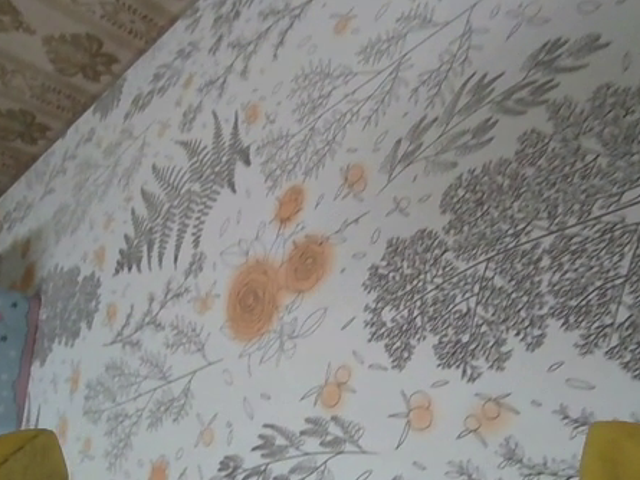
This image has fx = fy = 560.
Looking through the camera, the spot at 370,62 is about 30 centimetres away.
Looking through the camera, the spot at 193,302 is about 35 centimetres away.
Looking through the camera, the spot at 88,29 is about 51 centimetres away.
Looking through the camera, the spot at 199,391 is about 32 centimetres away.
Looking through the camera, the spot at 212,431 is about 30 centimetres away.
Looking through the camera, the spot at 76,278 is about 46 centimetres away.
